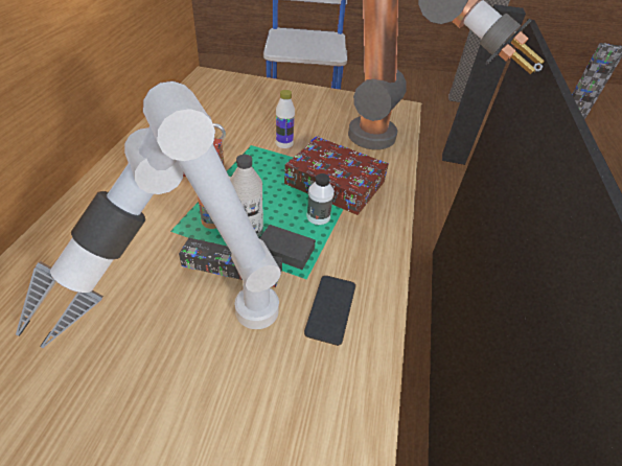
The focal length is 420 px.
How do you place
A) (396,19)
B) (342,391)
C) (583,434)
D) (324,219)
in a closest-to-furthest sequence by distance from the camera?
(583,434), (342,391), (324,219), (396,19)

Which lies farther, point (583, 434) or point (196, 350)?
point (196, 350)

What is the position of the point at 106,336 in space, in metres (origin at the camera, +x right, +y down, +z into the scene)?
(-0.350, 0.178, 0.705)

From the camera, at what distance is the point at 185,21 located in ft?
4.397

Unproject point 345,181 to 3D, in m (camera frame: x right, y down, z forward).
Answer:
(0.080, -0.120, 0.966)

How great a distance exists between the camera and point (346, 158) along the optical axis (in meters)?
1.033

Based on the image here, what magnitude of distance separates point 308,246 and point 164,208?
352mm

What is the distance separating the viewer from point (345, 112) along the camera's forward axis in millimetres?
1322

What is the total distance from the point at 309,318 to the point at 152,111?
1.503 ft

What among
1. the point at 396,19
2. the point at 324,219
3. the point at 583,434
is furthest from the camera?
the point at 396,19

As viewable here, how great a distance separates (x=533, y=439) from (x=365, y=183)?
1.913 feet

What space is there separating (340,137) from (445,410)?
0.832 meters

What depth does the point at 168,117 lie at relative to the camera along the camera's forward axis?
0.406 metres

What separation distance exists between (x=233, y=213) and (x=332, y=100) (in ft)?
3.081

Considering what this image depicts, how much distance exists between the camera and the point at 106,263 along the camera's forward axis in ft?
1.762

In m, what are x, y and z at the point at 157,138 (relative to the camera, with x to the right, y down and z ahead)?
(-0.154, -0.095, 0.415)

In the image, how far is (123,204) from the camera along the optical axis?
1.703 feet

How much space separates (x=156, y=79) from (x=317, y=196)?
0.703 meters

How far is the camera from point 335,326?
744 millimetres

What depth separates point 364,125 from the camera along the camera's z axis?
117.2cm

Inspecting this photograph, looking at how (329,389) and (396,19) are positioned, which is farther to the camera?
(396,19)

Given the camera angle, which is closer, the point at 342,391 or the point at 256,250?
the point at 256,250

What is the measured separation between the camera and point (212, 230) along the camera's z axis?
0.905 meters
